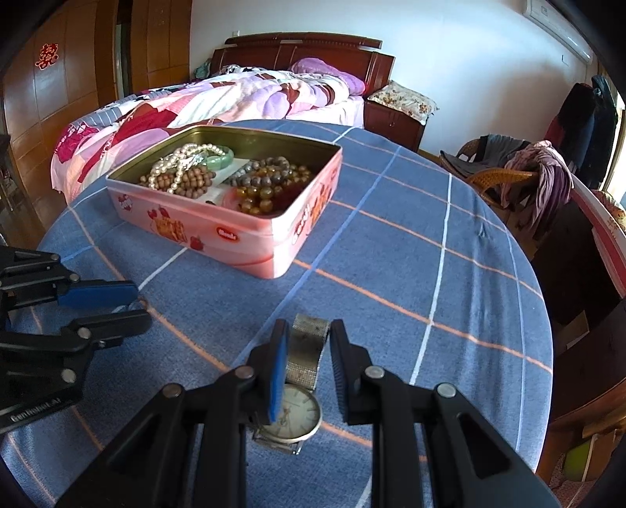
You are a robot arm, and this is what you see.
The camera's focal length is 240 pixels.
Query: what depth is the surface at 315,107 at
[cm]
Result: 106.7 cm.
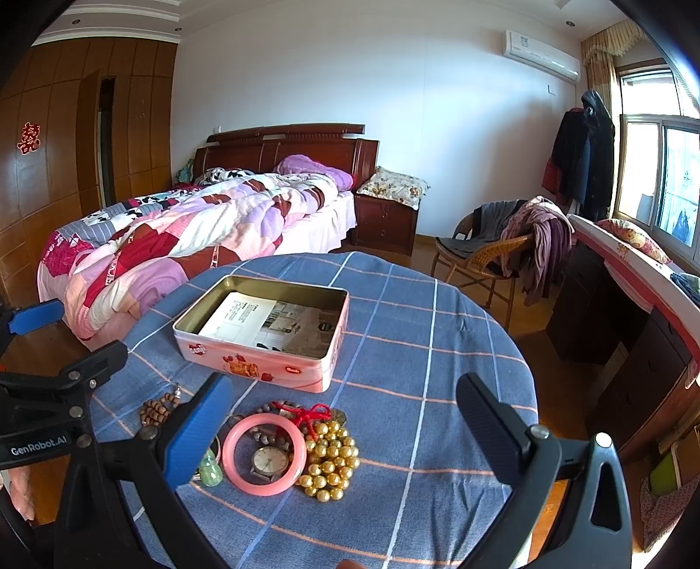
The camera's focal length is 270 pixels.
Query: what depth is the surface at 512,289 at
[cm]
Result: 111.8 cm.
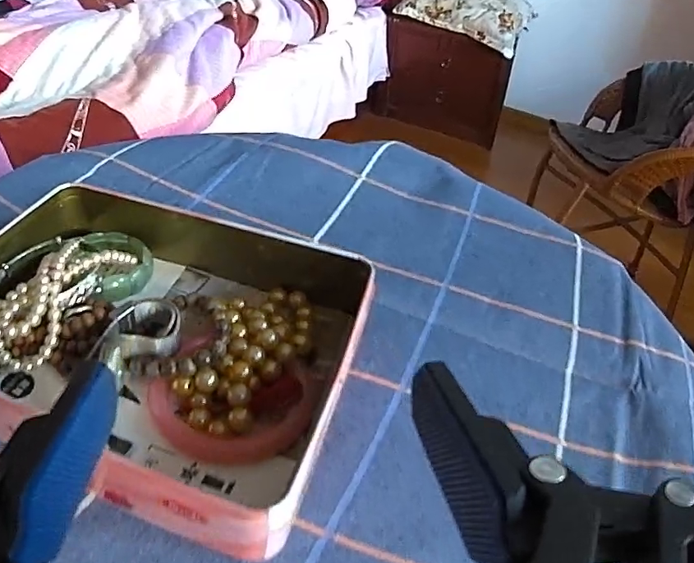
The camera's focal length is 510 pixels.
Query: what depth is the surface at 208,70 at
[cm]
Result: 79.7 cm.
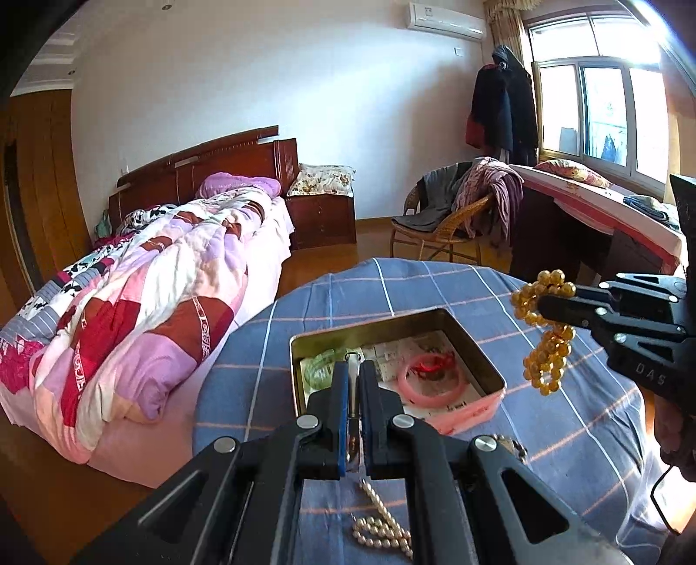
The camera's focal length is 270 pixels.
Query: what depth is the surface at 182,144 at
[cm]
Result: 179.0 cm.
